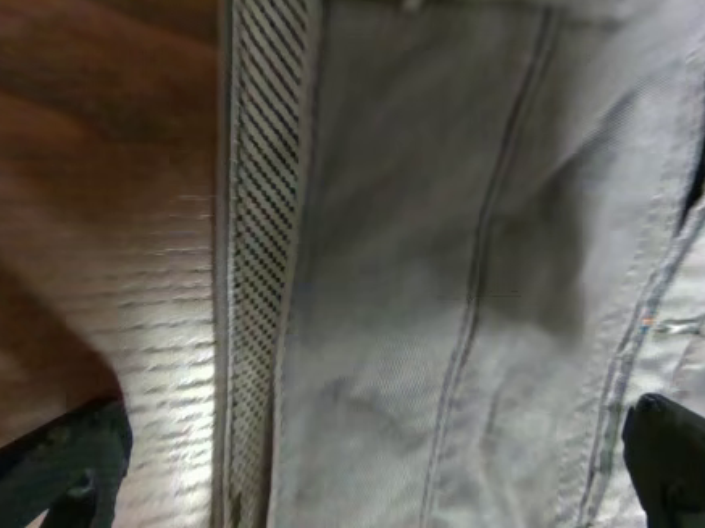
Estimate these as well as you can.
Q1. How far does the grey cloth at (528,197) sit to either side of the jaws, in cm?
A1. Right by 3 centimeters

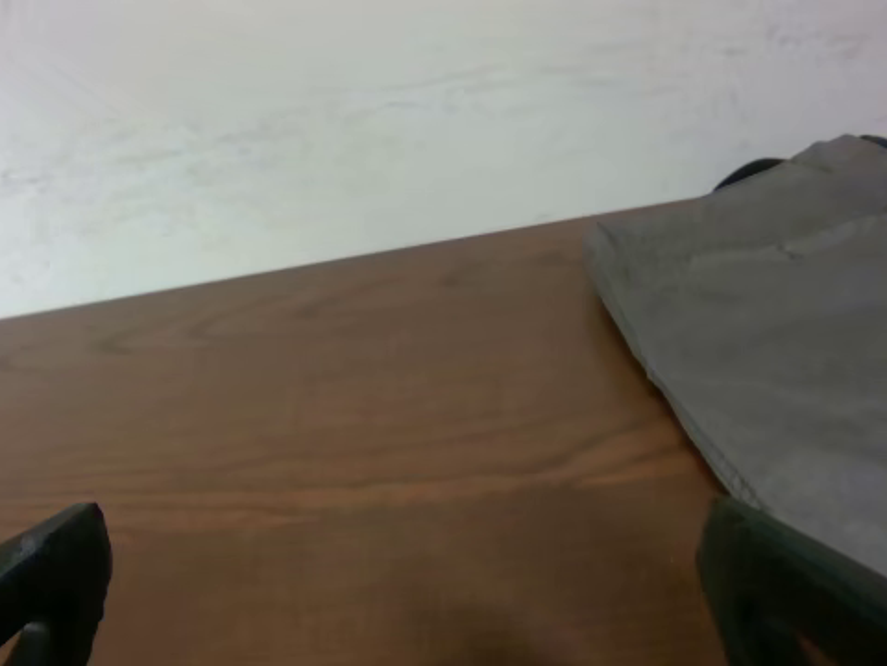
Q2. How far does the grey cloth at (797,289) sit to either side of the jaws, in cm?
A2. Right by 24 centimeters

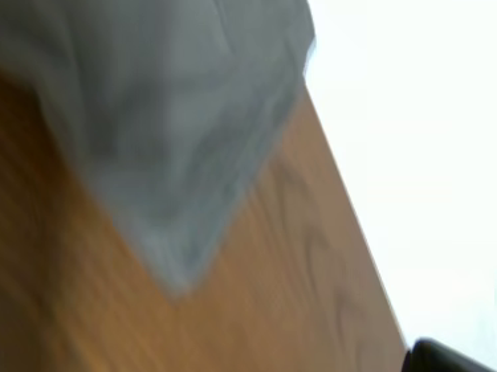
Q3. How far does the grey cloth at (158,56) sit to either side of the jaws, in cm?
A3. Left by 3 centimeters

